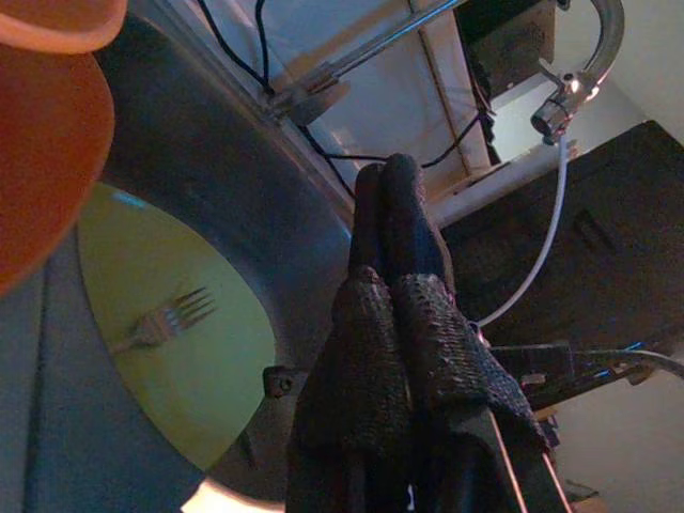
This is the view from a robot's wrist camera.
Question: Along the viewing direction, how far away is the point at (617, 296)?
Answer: approx. 55.0 centimeters

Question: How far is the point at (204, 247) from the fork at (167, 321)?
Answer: approx. 7.7 centimeters

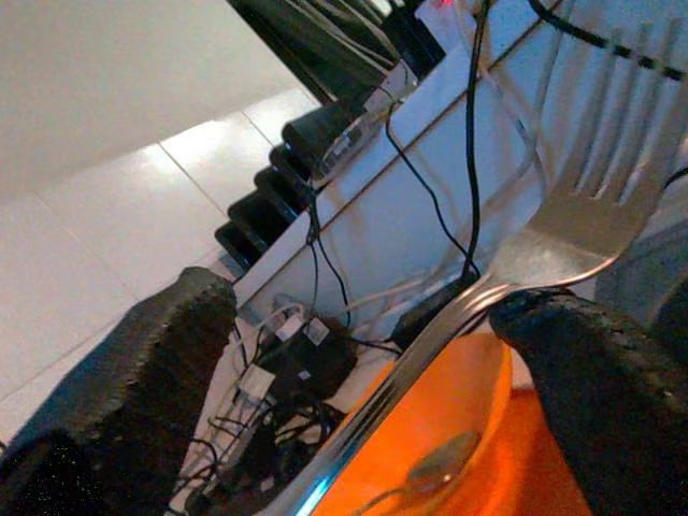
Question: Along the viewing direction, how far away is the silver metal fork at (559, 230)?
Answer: approx. 11.0 centimeters

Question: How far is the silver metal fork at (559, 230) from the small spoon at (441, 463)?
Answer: approx. 25.4 centimeters

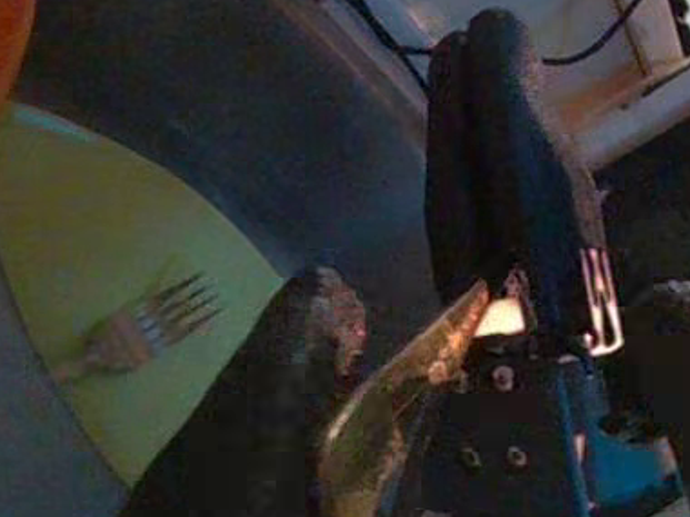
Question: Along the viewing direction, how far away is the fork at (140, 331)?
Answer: approx. 36.0 centimeters

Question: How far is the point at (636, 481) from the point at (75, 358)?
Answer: approx. 26.4 centimeters

